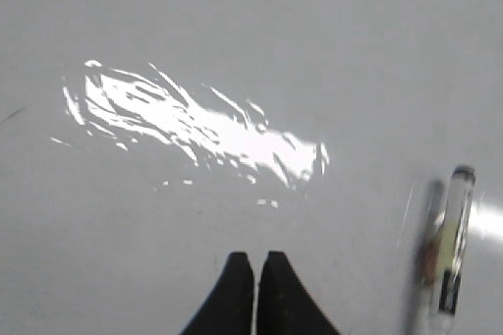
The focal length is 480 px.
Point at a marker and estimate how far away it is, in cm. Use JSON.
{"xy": [453, 228], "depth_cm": 31.9}
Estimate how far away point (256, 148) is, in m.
0.297
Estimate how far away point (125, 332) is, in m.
0.239
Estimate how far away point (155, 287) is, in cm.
25.1
